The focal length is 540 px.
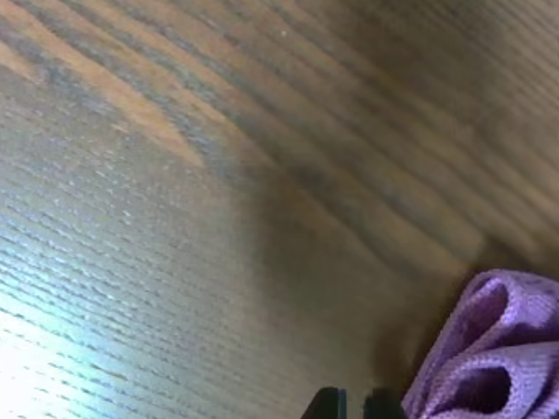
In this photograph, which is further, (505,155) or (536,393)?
(505,155)

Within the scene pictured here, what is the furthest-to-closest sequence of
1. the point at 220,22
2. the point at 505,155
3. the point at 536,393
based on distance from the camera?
the point at 505,155
the point at 220,22
the point at 536,393

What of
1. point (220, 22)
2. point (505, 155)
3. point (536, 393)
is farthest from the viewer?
point (505, 155)

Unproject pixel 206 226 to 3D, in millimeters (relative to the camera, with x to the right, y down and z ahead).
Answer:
(-25, 6, 199)

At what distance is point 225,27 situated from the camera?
20.1 centimetres

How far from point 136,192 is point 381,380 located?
119 mm

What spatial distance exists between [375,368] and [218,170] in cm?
9.9

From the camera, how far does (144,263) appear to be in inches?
7.68

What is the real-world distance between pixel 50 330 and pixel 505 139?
0.626ft

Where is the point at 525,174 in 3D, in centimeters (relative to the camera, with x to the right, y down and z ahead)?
(10.8, -1.6, 22.4)

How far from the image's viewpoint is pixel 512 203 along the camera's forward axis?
0.223m

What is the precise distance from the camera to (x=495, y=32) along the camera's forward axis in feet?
0.728

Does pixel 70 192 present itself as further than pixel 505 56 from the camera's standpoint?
No

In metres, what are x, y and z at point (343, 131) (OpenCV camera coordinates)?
(0.026, -0.030, 0.209)

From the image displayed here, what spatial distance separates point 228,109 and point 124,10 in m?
0.048

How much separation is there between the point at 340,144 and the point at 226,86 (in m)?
0.047

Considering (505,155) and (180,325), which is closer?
(180,325)

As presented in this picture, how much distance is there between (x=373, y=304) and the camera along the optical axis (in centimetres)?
21.1

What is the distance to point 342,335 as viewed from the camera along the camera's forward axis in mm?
209

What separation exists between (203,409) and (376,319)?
0.242ft

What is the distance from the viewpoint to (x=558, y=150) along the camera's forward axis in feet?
0.746

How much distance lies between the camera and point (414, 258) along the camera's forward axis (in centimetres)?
21.4

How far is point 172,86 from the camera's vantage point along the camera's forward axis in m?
0.197
